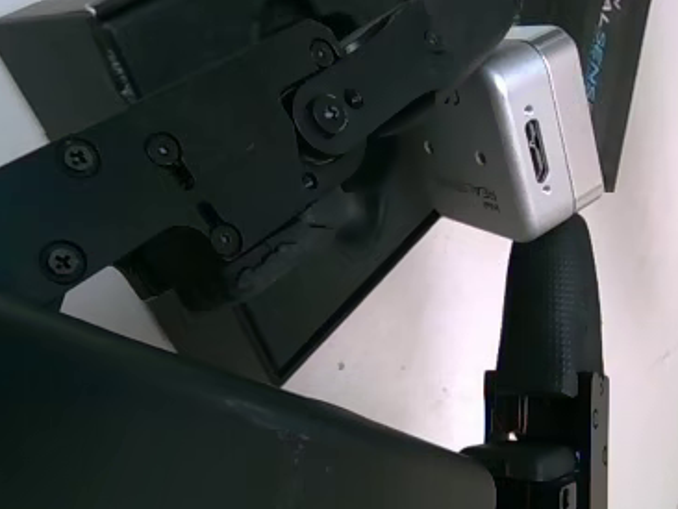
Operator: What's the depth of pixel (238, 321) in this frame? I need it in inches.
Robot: 6.5 inches.
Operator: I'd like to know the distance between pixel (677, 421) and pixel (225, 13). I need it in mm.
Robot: 579 millimeters.
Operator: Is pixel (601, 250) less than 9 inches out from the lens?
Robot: No.
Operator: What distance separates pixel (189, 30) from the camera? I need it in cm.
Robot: 13.7 centimeters.
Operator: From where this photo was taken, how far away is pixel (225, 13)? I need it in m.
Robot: 0.142 meters.
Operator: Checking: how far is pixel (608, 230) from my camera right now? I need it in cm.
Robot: 42.1 centimeters.
